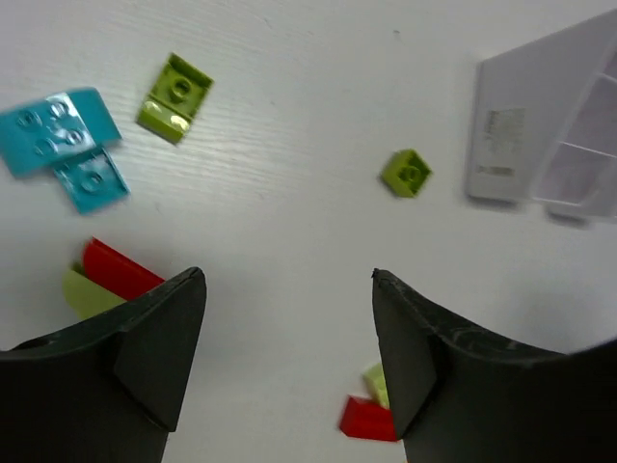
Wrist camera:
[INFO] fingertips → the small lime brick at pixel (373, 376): 25.0 centimetres.
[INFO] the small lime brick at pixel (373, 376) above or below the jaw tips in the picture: Below.
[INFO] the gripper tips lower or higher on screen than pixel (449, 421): Higher.
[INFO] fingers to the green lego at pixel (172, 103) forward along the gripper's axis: 14.1 centimetres.
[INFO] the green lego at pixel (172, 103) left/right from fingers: 8.1 centimetres to the left.
